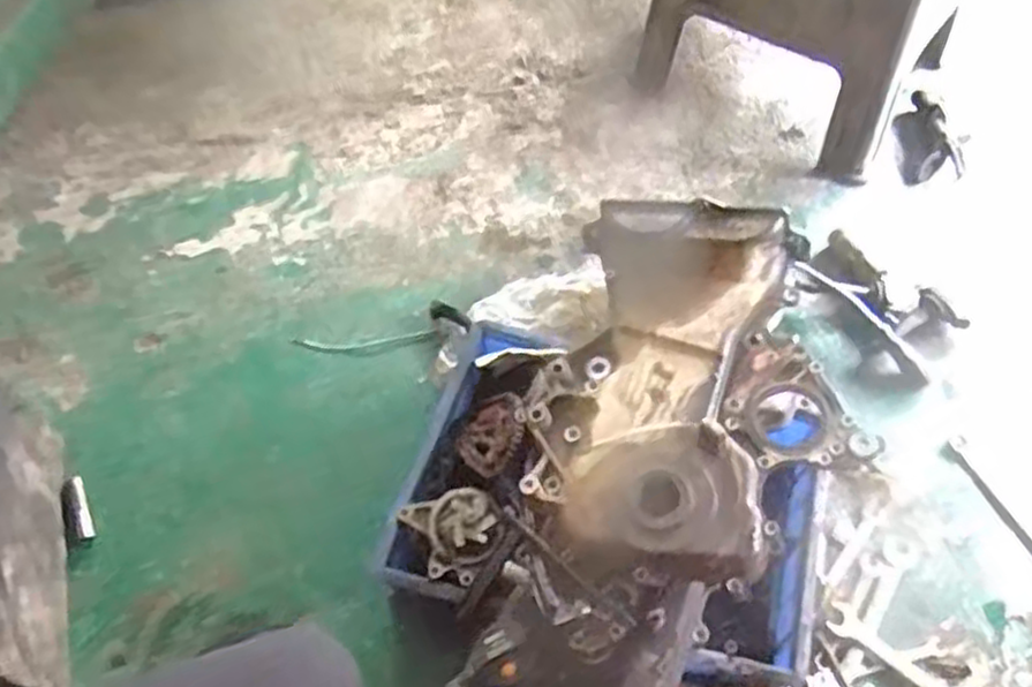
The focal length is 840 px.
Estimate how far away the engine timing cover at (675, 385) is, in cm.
84.4
